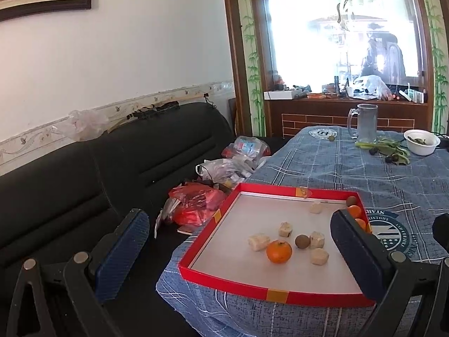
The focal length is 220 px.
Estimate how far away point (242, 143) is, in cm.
128.6
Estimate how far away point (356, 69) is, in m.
1.347
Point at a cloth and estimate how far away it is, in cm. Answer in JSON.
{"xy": [405, 197], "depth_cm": 37.6}
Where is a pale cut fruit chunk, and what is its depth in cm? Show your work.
Pixel: (258, 241)
Opposite edges: (249, 245), (270, 238)
Size in the image = √((270 - 249)² + (245 - 238)²) = 22 px
Physical size ≈ 3.2 cm
Distance = focal length × physical size / size in the image = 220 × 3.2 / 22 = 32.0 cm
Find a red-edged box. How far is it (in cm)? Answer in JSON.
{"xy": [219, 260], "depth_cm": 28.8}
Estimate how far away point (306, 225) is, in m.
0.357
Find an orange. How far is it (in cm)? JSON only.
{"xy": [278, 251], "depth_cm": 26.8}
